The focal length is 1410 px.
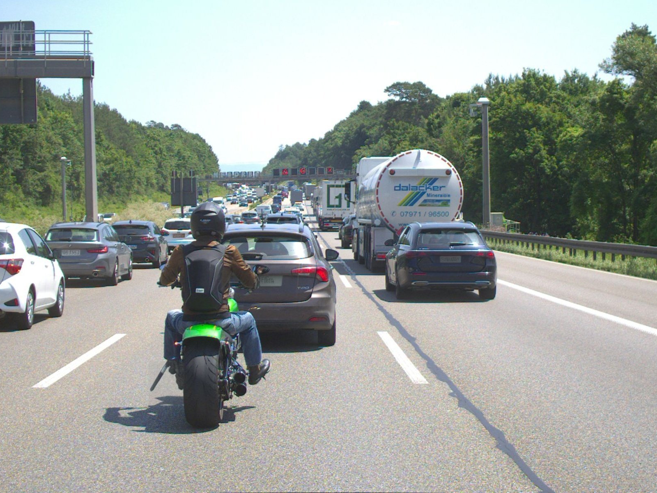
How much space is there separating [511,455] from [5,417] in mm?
4087

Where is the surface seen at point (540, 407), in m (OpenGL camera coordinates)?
(1.75, -1.32, -11.63)

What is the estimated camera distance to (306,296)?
16063mm

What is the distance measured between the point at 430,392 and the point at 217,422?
320 cm

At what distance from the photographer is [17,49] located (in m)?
53.9

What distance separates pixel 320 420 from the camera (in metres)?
10.9

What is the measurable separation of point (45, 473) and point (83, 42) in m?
47.9

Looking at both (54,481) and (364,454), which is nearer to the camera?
(54,481)

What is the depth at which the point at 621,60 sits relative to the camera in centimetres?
7835

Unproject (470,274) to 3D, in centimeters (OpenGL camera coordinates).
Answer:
(257, -50, -2550)

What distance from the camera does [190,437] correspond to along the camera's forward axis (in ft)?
32.6

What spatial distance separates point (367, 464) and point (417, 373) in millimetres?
5226

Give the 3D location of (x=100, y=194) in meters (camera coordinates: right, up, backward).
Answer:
(-8.79, 2.01, -54.27)

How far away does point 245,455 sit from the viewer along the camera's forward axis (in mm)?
9249

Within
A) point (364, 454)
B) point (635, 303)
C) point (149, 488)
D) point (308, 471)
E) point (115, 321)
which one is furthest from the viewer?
point (635, 303)

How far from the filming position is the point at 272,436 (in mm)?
10159

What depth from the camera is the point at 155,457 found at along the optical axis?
9153mm

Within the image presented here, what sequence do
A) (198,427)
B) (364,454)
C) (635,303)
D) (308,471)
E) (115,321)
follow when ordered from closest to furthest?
(308,471) → (364,454) → (198,427) → (115,321) → (635,303)

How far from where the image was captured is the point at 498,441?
9962 millimetres

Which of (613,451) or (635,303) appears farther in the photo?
(635,303)

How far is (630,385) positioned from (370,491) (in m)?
5.82

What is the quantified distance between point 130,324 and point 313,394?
8115 millimetres

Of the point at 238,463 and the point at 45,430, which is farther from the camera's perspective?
the point at 45,430
